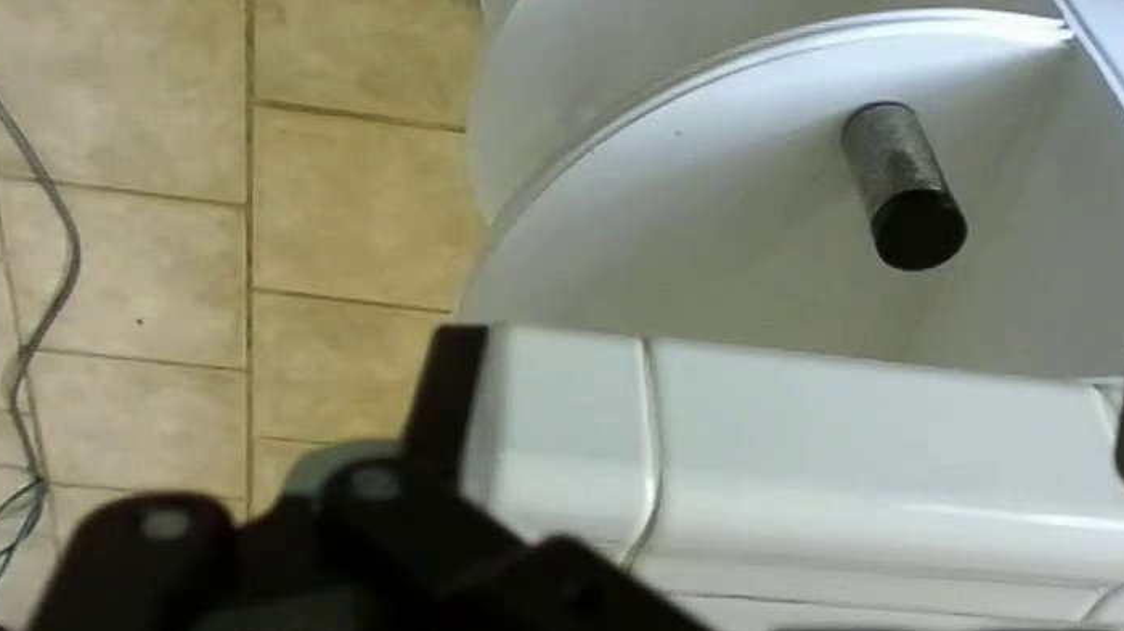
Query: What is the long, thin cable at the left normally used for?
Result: A cable is normally used to carry electrical power or signals.
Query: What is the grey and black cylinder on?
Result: A rounded white shelf
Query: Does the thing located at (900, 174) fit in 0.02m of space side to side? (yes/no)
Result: no
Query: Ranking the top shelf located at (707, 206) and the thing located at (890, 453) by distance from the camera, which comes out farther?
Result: the top shelf
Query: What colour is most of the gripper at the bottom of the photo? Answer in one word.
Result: Black
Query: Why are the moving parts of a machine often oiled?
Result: Oil reduces friction, so the parts move smoothly and wear out more slowly.
